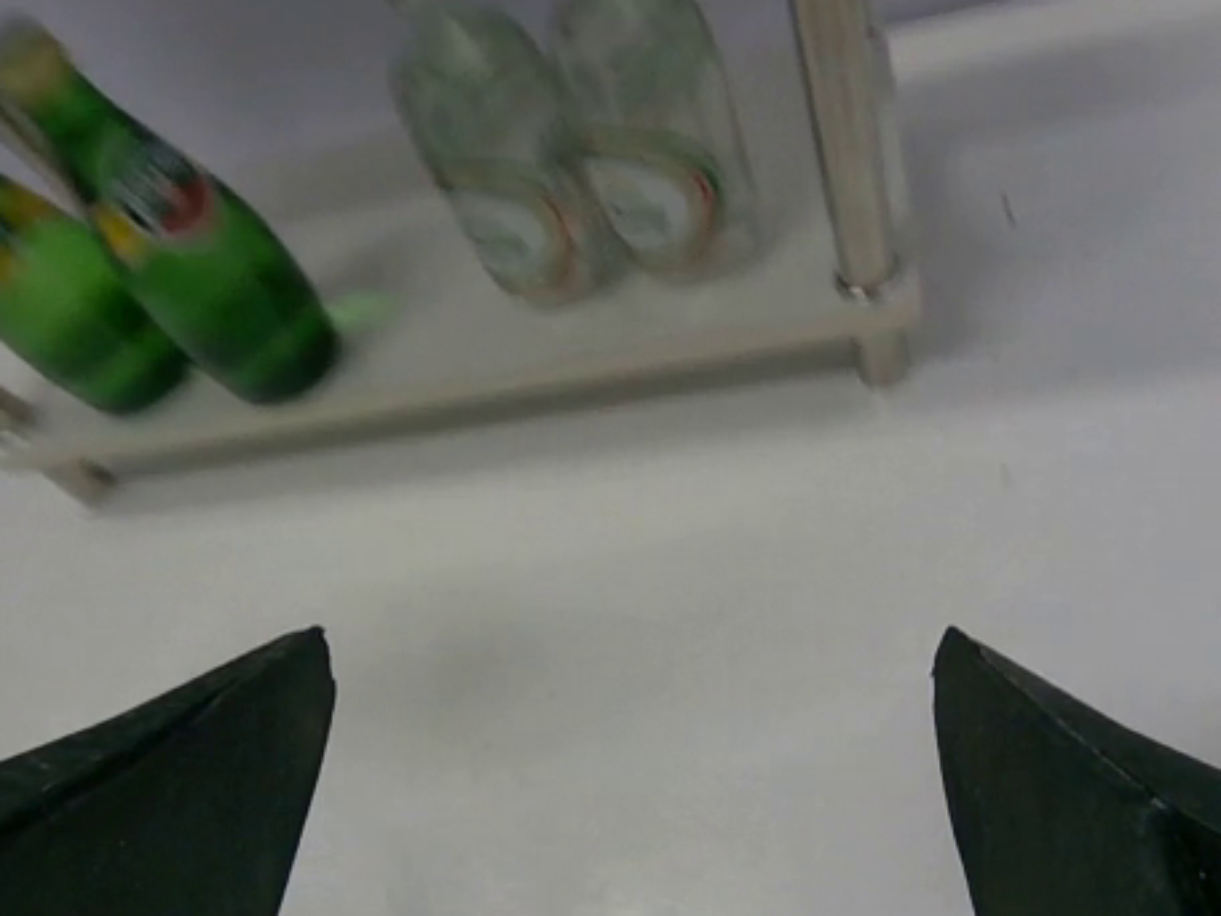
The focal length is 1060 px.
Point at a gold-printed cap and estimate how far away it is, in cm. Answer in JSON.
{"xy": [28, 57], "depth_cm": 37.6}
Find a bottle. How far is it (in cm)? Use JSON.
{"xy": [28, 263], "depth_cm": 46.4}
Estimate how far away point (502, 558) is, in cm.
51.0
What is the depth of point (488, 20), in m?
0.39
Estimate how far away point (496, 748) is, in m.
0.46
